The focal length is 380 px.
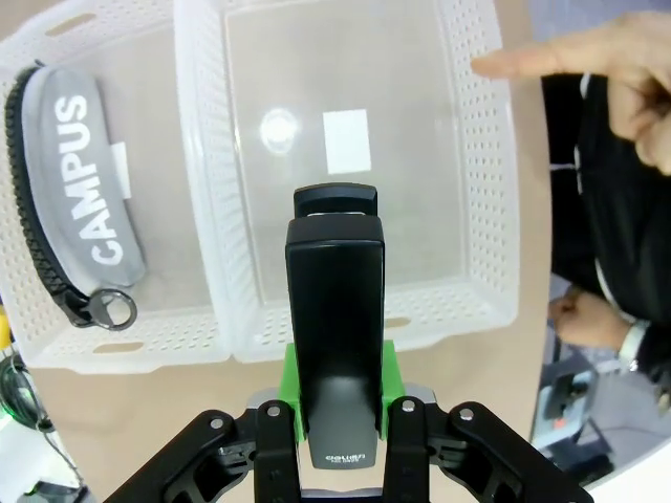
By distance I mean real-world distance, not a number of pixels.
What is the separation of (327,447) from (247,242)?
0.217m

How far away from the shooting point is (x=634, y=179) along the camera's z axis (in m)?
0.282

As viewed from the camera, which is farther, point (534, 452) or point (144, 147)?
point (144, 147)

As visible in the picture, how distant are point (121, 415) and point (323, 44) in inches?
16.82

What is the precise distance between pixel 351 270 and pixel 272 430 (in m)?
0.049

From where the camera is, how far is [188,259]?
316 millimetres

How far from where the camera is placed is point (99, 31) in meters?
0.239

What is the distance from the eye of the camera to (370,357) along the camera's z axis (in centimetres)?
11.0

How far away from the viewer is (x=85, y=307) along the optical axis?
242mm

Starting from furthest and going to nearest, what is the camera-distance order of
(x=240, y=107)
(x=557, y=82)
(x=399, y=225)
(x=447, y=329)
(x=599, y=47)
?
(x=557, y=82), (x=399, y=225), (x=240, y=107), (x=447, y=329), (x=599, y=47)

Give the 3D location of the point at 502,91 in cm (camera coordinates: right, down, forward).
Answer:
(11.5, -11.5, 22.8)

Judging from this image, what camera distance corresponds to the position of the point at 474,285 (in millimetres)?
318

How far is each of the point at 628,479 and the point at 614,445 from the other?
126.0 centimetres

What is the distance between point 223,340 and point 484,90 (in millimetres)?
262

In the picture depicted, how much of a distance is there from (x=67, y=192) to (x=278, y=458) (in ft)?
0.860

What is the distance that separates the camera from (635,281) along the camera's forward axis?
0.311 meters

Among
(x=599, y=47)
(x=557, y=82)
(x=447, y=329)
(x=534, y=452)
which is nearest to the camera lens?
(x=534, y=452)

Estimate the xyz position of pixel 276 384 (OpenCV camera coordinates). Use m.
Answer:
(-0.058, 0.122, 0.353)

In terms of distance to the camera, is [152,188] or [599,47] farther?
[152,188]

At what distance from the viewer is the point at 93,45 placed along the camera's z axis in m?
0.257

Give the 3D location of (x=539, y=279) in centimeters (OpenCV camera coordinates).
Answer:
(20.2, 2.1, 34.2)

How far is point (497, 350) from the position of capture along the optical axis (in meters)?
0.358

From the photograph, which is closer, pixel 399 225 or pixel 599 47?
pixel 599 47
